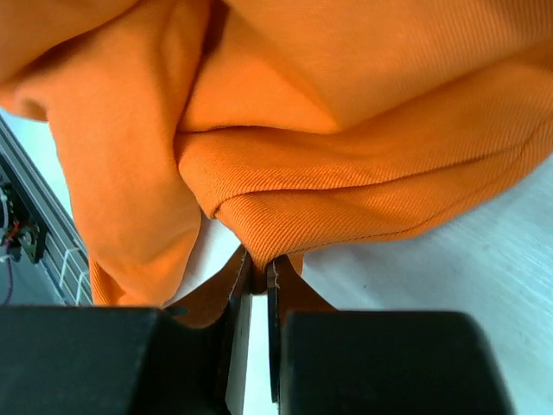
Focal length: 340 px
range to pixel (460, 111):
0.128 m
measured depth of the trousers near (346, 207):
0.138 m
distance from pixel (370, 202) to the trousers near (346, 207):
0.011 m
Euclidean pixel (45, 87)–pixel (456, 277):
0.212 m
